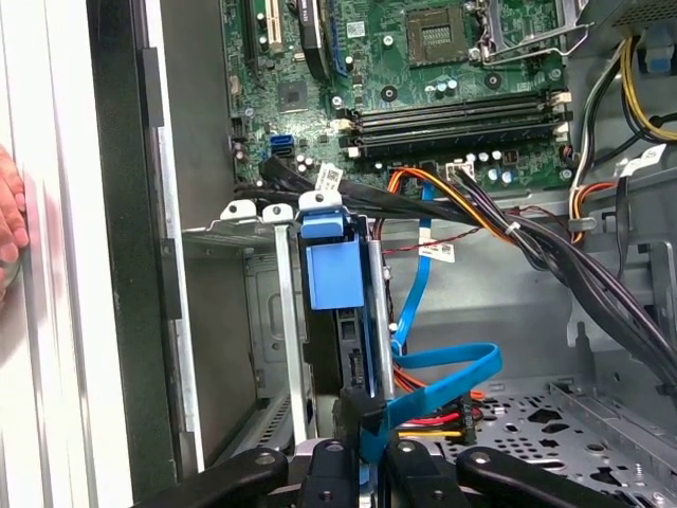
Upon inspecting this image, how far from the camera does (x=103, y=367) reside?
347mm

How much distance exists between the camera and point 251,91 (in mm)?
315

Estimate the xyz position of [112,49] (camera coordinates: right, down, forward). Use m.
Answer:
(-0.086, -0.081, 0.160)

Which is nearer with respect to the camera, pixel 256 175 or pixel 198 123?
pixel 198 123

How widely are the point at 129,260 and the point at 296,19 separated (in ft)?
0.79

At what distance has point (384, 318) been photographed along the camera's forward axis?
17.9cm

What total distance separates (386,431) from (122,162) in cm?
13.5

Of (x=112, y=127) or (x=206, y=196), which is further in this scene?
(x=206, y=196)

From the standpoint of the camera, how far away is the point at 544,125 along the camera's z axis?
27.7 centimetres

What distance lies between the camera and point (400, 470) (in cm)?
9.9

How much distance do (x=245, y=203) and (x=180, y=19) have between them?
13.4cm

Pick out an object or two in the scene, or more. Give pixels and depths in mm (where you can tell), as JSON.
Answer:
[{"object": "blue flat wire", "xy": [456, 388]}, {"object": "disk", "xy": [335, 266], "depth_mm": 169}]

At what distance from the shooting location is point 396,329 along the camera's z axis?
9.85 inches

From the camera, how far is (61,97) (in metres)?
0.35

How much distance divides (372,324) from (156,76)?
0.436 feet

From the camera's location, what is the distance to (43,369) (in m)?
0.35

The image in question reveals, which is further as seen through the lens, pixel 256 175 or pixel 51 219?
pixel 51 219

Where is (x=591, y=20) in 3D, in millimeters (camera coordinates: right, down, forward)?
(165, -154, 268)
